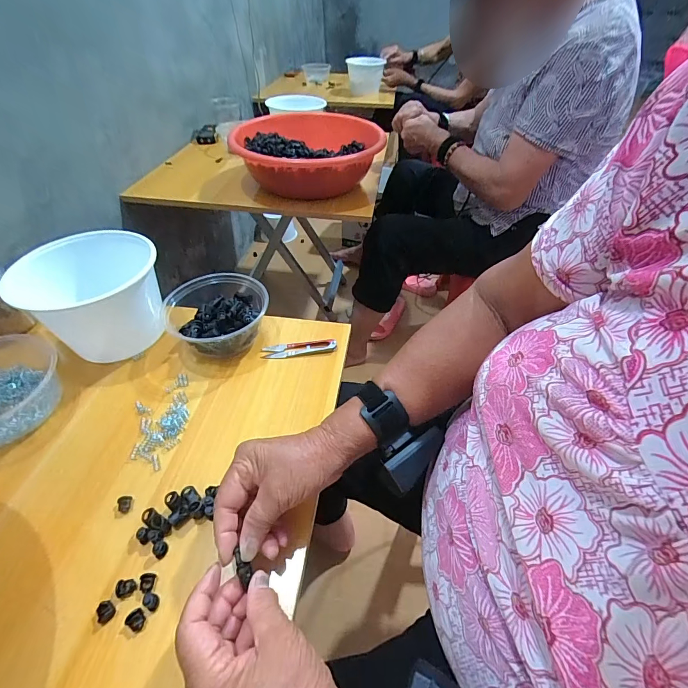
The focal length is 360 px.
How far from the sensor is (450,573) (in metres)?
0.269

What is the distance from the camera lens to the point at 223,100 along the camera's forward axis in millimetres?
1022

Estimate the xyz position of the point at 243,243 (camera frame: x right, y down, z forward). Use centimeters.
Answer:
(-42.0, -42.0, 150.6)

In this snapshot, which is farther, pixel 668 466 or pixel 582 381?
pixel 582 381

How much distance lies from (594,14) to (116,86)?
943mm

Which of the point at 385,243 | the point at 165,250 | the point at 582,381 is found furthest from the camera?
the point at 165,250

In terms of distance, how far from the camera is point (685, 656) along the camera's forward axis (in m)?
0.131

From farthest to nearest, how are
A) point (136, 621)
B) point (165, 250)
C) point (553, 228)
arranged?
1. point (165, 250)
2. point (136, 621)
3. point (553, 228)

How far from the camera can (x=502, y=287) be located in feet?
1.039

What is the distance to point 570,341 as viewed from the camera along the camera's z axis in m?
0.208

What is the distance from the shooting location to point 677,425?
0.490ft

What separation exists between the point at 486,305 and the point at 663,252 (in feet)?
0.522

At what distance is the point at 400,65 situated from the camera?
5.104 ft

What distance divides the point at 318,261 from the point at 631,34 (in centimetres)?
106.9

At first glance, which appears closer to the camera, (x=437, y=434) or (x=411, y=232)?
(x=437, y=434)

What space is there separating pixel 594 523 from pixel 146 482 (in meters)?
0.383

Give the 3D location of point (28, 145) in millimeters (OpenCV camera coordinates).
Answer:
(-512, -322, 587)

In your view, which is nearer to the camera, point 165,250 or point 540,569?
point 540,569

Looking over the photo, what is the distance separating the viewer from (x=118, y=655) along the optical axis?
0.916 ft

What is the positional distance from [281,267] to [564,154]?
100.7cm

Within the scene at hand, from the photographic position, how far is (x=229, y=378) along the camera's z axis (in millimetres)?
467

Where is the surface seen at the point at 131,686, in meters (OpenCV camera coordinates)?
(-0.158, 0.254, 0.268)

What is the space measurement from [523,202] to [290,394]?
0.683 metres
